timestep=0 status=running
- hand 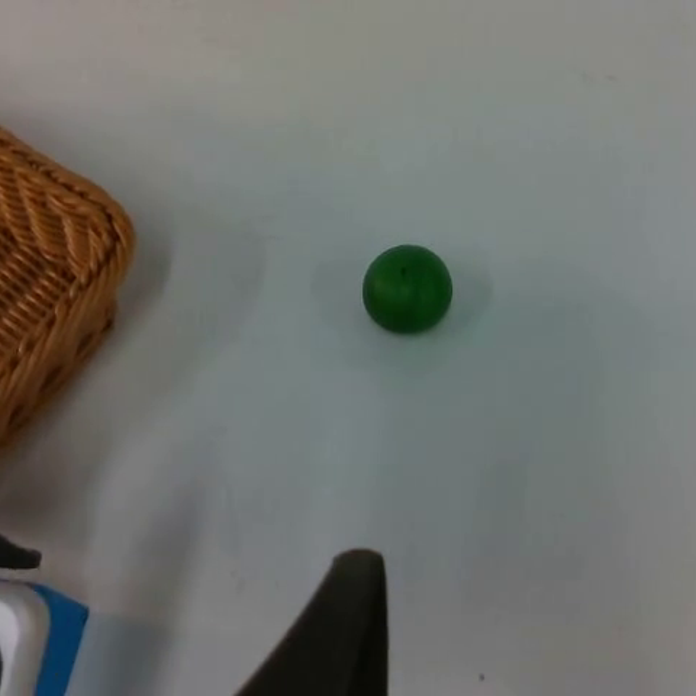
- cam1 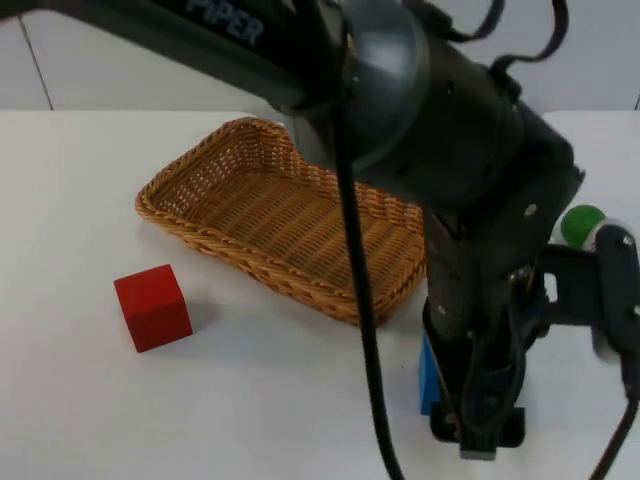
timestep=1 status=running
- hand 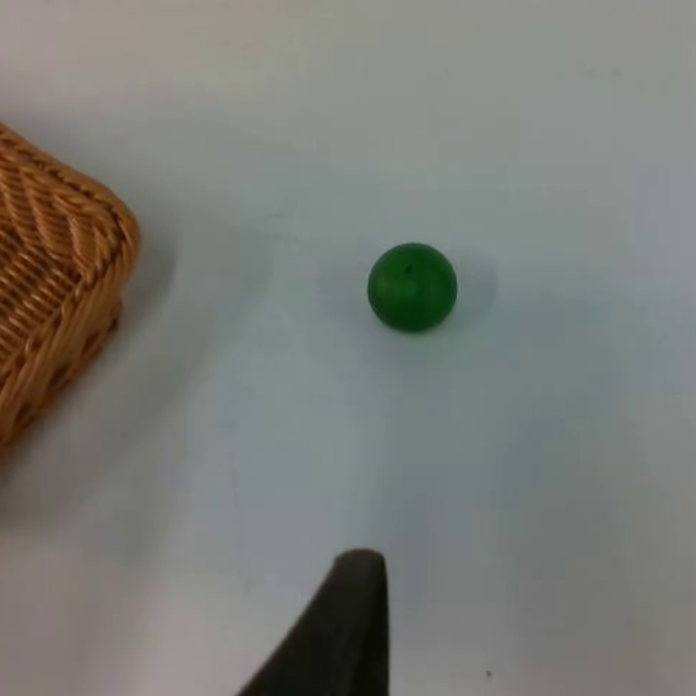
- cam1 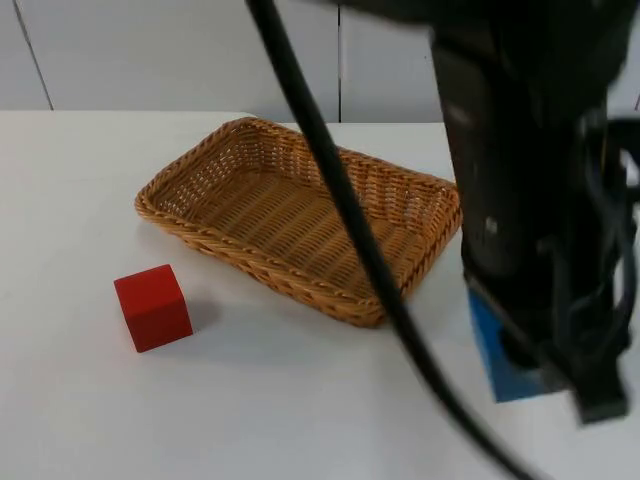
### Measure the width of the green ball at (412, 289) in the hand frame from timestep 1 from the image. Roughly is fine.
Approx. 4cm

